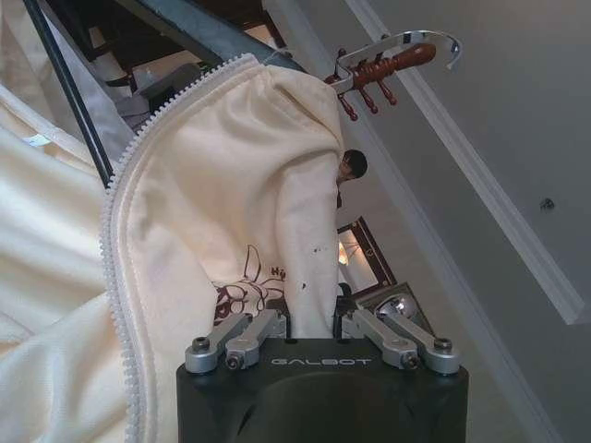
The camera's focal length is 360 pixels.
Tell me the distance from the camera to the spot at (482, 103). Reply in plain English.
The depth is 8.3 ft.
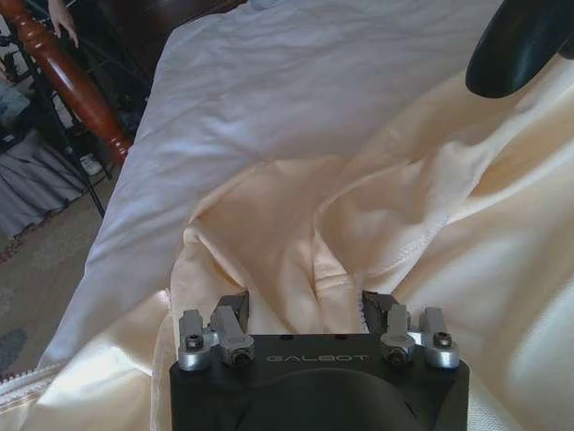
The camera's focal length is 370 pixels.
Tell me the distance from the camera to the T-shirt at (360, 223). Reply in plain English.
The depth is 0.9 ft.
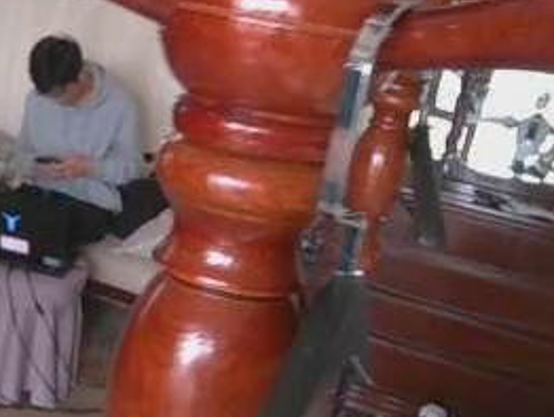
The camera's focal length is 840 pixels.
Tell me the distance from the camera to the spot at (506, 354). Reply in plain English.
The depth is 10.4 ft.
